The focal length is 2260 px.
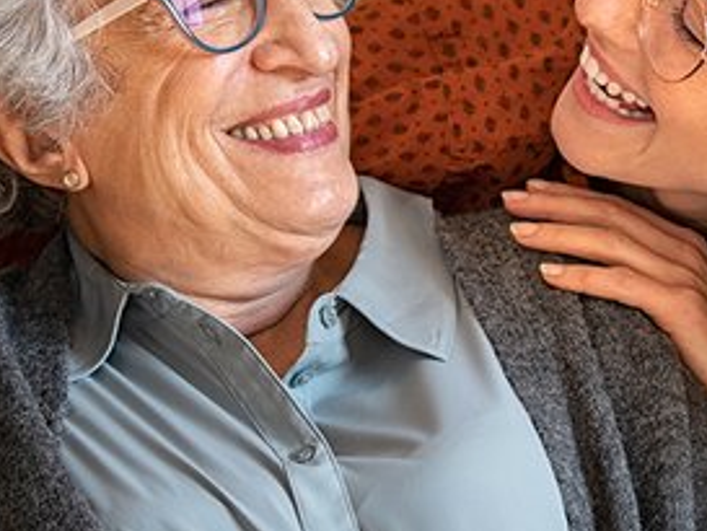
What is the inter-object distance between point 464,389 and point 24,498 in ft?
1.08

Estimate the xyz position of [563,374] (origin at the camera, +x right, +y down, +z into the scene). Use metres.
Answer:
(0.16, 0.08, 1.71)

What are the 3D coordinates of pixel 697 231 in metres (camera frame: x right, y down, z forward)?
(0.28, -0.03, 1.84)

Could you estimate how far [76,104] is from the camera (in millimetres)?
1715

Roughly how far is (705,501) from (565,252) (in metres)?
0.23

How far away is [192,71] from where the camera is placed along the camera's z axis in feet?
5.52

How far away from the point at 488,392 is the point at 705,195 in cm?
25

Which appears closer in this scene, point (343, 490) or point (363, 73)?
point (343, 490)

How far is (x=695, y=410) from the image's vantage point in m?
1.69

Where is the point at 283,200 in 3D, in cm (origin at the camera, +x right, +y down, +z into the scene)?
(-5, -5, 167)

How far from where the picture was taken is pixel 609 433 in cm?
166

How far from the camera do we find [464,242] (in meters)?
1.78

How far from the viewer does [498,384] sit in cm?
168

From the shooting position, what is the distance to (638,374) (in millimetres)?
1696

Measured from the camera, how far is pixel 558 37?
1.94 m

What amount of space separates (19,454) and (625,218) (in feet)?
1.65

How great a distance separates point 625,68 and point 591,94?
1.6 inches

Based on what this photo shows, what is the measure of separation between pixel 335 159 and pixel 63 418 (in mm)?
279

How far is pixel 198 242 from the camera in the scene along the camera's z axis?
5.58 feet
